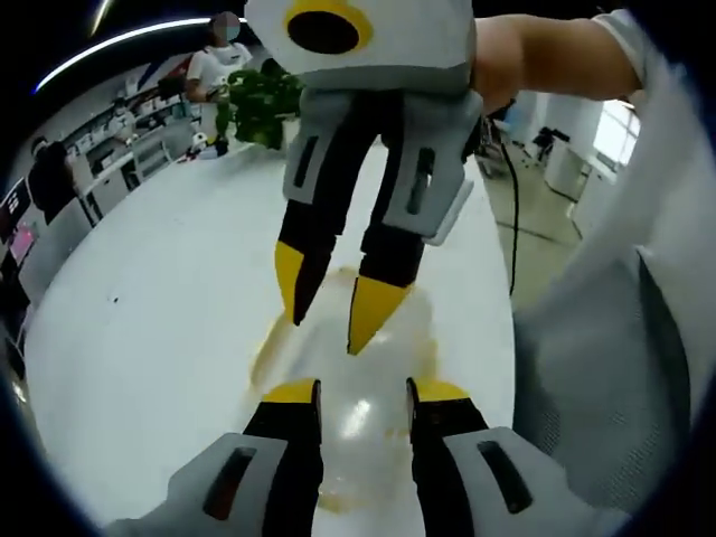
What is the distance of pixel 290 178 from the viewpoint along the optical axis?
113 millimetres

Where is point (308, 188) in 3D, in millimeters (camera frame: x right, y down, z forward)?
(-27, -40, 109)

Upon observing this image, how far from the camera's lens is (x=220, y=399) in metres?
0.176

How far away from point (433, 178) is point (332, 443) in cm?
20.7

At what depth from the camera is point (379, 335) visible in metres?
0.240

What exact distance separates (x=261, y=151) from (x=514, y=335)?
2.594ft

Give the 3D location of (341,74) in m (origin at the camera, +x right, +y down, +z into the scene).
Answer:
(-0.009, -0.081, 0.074)

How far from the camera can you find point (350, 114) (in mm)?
92

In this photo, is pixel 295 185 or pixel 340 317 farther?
pixel 340 317

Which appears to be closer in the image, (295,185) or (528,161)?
(295,185)

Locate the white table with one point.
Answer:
(157, 324)

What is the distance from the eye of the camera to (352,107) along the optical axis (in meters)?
0.090

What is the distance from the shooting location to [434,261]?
12.47 inches

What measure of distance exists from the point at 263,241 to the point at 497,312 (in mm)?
341

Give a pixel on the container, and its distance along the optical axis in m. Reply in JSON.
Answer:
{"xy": [356, 431], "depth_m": 0.172}

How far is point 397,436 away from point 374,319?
0.465ft

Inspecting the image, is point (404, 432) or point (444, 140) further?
point (404, 432)

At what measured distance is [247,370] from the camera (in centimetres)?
20.3

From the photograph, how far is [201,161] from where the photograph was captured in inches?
25.19
